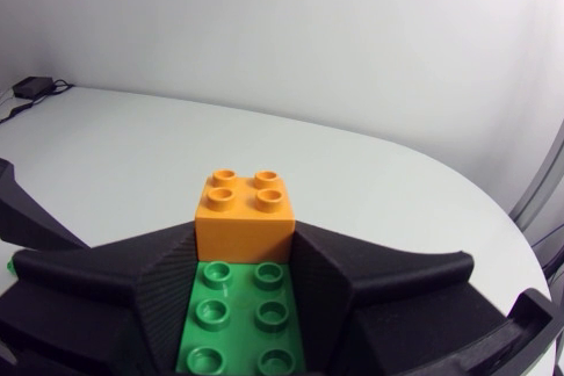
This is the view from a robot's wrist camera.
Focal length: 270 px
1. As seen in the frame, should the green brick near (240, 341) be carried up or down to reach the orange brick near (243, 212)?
Up
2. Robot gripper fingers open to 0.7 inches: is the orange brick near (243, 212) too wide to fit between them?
Yes
